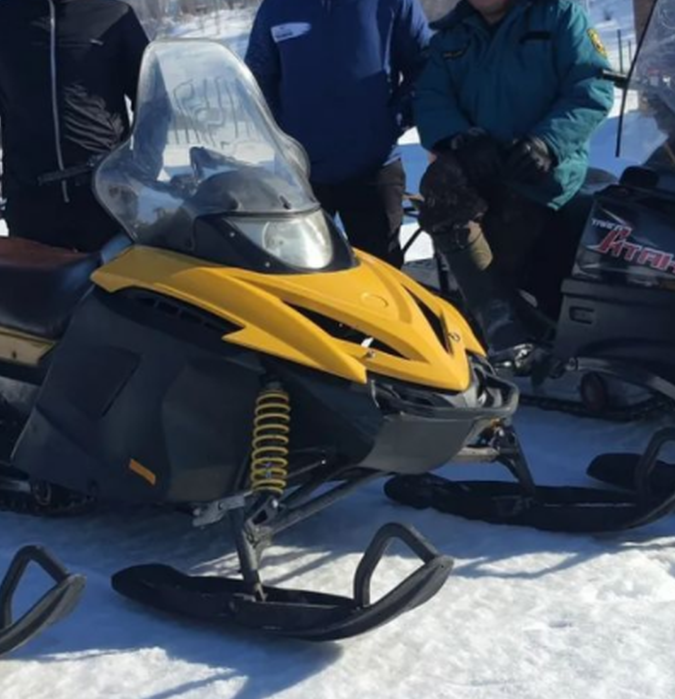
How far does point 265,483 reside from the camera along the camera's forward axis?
2941 mm

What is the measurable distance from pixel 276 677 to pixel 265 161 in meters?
1.30

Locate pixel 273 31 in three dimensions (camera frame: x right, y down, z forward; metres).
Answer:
(-0.22, -1.12, 4.62)

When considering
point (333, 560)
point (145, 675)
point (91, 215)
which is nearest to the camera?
point (145, 675)

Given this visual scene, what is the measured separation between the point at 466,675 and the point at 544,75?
2212mm

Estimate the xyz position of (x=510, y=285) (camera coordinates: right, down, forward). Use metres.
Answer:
(0.57, -0.21, 4.47)

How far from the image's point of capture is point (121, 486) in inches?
125

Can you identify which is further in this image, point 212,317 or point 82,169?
point 82,169

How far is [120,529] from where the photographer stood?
3696 millimetres

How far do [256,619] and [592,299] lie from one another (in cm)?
165

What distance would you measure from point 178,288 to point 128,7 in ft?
5.26

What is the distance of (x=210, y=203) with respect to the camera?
125 inches

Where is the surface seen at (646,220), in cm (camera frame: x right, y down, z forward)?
(88, -37, 389)

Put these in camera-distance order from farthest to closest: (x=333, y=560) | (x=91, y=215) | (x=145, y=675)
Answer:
(x=91, y=215), (x=333, y=560), (x=145, y=675)

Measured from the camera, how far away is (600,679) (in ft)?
8.82

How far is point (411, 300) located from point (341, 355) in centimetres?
35

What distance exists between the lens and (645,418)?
4.52 m

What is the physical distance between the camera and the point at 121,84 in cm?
430

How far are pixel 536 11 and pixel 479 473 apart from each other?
1.49m

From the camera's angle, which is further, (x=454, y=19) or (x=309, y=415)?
(x=454, y=19)

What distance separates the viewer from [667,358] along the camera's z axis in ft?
12.5

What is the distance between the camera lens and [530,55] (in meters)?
4.27
